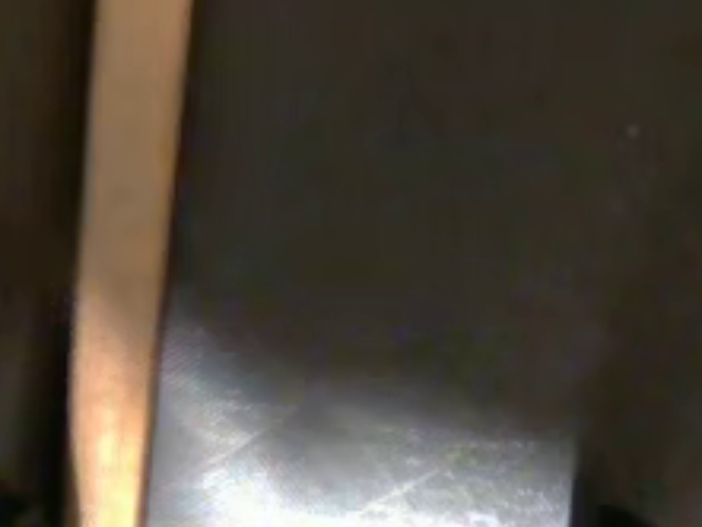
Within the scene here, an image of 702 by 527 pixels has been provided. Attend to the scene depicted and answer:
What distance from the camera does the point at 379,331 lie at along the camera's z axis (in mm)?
96

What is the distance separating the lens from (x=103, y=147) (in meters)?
0.089

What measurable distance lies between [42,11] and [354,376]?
1.69 inches

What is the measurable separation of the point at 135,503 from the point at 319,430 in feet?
0.065

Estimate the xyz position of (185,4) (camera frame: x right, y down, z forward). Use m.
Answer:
(-0.014, -0.022, 0.086)

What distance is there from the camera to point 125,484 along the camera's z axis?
0.101 metres

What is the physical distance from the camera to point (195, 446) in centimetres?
10.1

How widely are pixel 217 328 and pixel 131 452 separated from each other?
1.5 centimetres

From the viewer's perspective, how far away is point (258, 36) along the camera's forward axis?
8.7 centimetres

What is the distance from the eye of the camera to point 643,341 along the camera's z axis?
0.309 feet

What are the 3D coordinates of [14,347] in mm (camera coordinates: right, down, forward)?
(-31, 8, 93)

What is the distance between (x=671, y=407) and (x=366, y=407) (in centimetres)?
2.8

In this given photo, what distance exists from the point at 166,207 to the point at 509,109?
0.103ft

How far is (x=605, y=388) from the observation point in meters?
0.096

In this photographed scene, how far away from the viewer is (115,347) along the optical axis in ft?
0.315

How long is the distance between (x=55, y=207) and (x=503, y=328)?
42 mm

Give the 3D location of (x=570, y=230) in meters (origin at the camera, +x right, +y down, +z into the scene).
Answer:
(0.019, -0.003, 0.091)

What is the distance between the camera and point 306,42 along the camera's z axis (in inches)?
3.44
